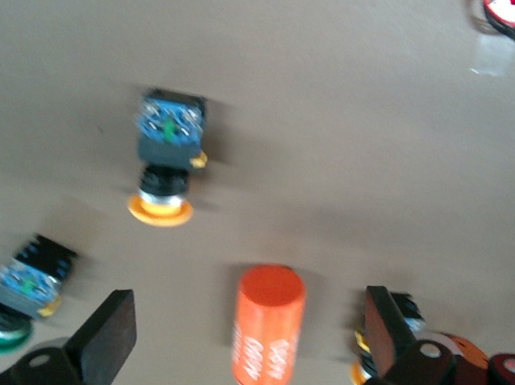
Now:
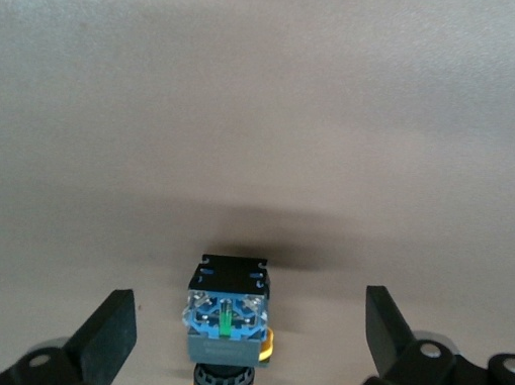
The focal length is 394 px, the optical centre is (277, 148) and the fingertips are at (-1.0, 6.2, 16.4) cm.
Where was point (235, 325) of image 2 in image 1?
[177, 133]
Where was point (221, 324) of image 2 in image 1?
[165, 132]
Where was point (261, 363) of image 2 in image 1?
[195, 170]
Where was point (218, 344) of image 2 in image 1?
[162, 147]
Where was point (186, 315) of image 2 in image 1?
[138, 120]
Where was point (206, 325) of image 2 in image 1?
[154, 131]
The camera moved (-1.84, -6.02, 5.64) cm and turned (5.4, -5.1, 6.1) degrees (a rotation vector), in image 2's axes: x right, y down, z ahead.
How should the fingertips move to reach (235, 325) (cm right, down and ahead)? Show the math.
In image 1: (177, 133)
Lens distortion: small
Corrected for the turn = (177, 133) rotated by (-5.4, 5.1, -6.1) degrees = (214, 179)
Disparity in y = 179 - 325 = -146 px
Pixels from centre = 179 - 148 = 31 px
Depth = (focal length · move down - pixels from centre · move ahead) / disparity = (394 · (-6.02) - 31 · 5.64) / (-146) = (-2371.88 - 174.84) / (-146) = -2546.72 / (-146) = 17.4 cm
Right of the camera = (x - centre x) · depth / focal length = (235 - 277) · 17.4 / 394 = -1.9 cm
Down from the camera = (y - centre y) · depth / focal length = (325 - 148) · 17.4 / 394 = 7.8 cm
Offset = (right, down, depth) - fingertips = (-1.9, 7.8, 17.4) - (-1.0, 6.2, 16.4) = (-0.9, 1.6, 1.0) cm
Is that point where the fingertips would close? maybe
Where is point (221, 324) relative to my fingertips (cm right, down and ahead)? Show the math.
In image 1: (165, 132)
Lens distortion: small
Corrected for the turn = (165, 132) rotated by (-5.4, 5.1, -6.1) degrees = (203, 179)
Disparity in y = 179 - 324 = -145 px
Pixels from centre = 179 - 148 = 31 px
Depth = (focal length · move down - pixels from centre · move ahead) / disparity = (394 · (-6.02) - 31 · 5.64) / (-145) = (-2371.88 - 174.84) / (-145) = -2546.72 / (-145) = 17.6 cm
Right of the camera = (x - centre x) · depth / focal length = (221 - 277) · 17.6 / 394 = -2.5 cm
Down from the camera = (y - centre y) · depth / focal length = (324 - 148) · 17.6 / 394 = 7.9 cm
Offset = (right, down, depth) - fingertips = (-2.5, 7.9, 17.6) - (-1.0, 6.2, 16.4) = (-1.5, 1.7, 1.2) cm
Is that point where the fingertips would close? maybe
